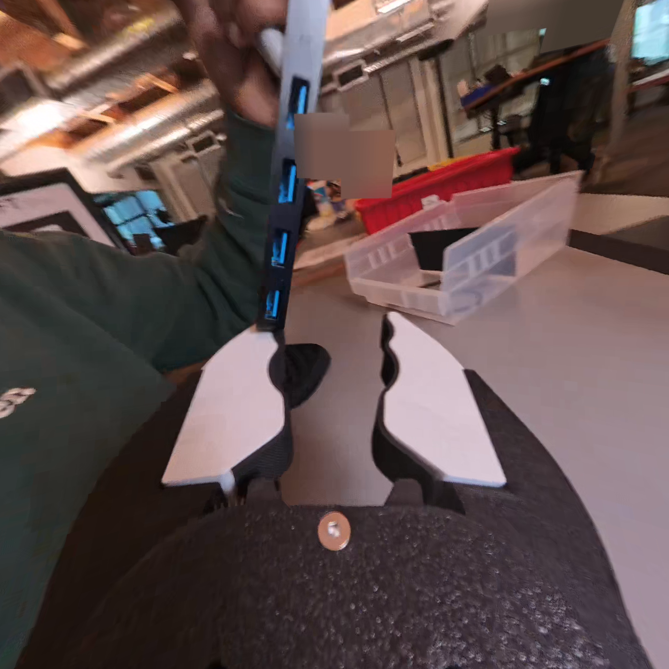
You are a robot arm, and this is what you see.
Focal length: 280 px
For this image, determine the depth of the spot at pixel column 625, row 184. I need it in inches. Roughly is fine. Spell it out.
one hundred six inches

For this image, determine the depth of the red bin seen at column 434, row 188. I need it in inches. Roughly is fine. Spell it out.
twenty-nine inches

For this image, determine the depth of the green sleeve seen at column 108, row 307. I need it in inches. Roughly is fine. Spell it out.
fourteen inches

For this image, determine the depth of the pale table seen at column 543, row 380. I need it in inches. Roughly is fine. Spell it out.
ten inches

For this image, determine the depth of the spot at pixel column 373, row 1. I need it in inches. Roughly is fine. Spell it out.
one hundred fifty-three inches

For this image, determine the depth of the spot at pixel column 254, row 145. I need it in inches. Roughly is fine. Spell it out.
ten inches

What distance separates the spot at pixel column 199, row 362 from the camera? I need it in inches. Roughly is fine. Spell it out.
eighteen inches

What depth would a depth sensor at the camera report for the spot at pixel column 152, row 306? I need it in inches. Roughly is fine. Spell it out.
fifteen inches

